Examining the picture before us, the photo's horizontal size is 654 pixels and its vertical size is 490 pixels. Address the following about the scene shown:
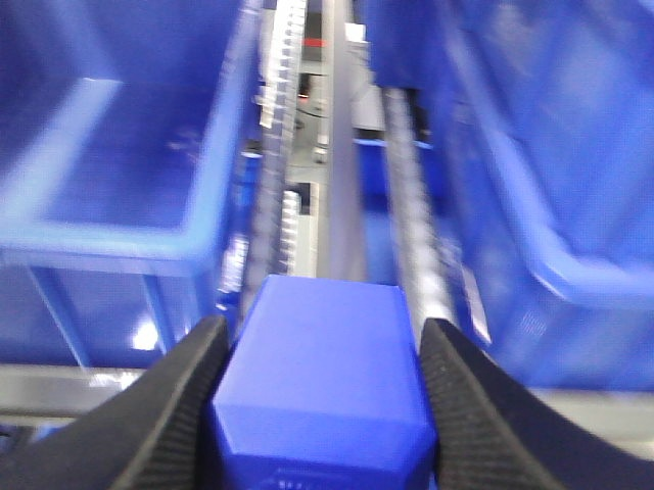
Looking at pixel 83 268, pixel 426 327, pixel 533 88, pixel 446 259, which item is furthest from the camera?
pixel 446 259

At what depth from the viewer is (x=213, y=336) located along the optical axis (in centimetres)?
10.2

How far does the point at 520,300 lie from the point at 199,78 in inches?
20.72

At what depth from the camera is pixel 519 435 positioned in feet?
0.22

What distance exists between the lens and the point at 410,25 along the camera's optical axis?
2.207 feet

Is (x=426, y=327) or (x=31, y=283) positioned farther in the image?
(x=31, y=283)

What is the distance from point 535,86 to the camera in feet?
1.27

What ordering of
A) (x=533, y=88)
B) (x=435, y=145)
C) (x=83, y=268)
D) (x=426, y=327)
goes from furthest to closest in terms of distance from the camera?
(x=435, y=145) → (x=533, y=88) → (x=83, y=268) → (x=426, y=327)

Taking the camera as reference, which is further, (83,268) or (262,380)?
(83,268)

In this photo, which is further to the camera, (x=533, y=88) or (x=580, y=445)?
(x=533, y=88)

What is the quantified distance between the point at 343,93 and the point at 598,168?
440 millimetres

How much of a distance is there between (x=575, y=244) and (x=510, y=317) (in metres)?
0.09

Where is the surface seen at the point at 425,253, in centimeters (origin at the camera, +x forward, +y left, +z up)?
(53.0, -10.4, -2.6)

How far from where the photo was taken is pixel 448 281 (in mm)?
515

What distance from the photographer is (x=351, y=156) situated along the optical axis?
595mm

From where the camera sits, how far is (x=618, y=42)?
11.48 inches

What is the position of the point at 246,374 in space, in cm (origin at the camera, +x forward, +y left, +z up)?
(9.5, 1.5, -2.7)

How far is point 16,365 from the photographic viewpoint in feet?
1.31

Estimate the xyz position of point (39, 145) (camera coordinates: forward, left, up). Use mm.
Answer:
(600, 337, 98)

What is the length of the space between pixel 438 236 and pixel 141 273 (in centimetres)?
34.9

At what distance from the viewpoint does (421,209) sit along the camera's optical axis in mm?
577

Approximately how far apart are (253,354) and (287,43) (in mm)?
821

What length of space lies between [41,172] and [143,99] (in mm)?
177
